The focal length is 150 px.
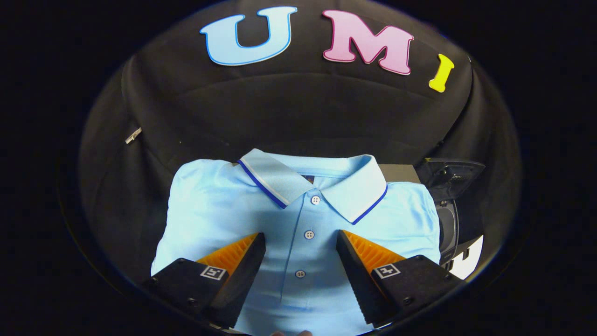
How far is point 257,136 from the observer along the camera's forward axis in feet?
2.233

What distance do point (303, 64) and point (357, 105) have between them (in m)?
0.297

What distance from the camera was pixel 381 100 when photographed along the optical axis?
1.713 feet

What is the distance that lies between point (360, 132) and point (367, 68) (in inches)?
14.35

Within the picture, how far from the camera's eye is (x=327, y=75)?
0.444 m

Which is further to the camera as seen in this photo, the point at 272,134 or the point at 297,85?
the point at 272,134

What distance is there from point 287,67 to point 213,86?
0.990 feet

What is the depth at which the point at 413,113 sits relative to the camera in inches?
21.63

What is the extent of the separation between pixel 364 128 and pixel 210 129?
0.747 m

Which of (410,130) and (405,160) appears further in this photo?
(405,160)

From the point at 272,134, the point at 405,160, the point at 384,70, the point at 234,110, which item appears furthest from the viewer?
the point at 405,160

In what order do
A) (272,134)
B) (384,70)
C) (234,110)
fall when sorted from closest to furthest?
(384,70) < (234,110) < (272,134)

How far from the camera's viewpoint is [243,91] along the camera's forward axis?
18.78 inches

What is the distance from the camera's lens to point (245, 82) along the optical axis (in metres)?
0.442

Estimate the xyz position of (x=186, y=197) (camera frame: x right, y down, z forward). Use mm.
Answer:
(-154, 41, 150)

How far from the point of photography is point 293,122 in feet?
2.072

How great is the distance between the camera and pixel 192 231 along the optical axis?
4.91 inches

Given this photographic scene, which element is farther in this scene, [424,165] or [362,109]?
[424,165]

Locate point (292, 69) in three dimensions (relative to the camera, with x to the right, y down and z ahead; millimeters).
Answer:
(-36, -415, 419)

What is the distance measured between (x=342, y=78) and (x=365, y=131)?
1.072 ft

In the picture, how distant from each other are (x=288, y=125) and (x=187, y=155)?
66.8 cm

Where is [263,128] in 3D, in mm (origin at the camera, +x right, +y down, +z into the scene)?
(-178, -220, 644)

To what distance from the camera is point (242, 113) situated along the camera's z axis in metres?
0.567
